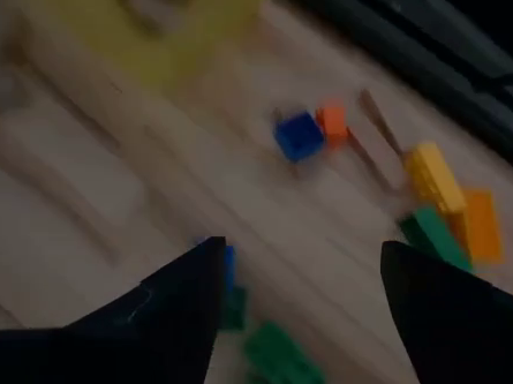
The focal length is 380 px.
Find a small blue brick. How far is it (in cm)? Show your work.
Location: (299, 135)
Edge pixels: (289, 119), (310, 156)
Size in the image = sqrt((310 - 289)^2 + (156 - 119)^2) = 43 px
Actual size: about 3.6 cm
Depth = focal length * actual size / size in the image = 380 * 3.6 / 43 = 31.8 cm
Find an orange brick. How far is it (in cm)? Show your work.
Location: (330, 114)
Edge pixels: (325, 105), (344, 142)
Size in the image = sqrt((344 - 325)^2 + (142 - 105)^2) = 42 px
Actual size: about 3.7 cm
Depth = focal length * actual size / size in the image = 380 * 3.7 / 42 = 33.5 cm
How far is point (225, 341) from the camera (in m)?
0.285
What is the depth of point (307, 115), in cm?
31.8
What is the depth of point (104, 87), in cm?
34.3
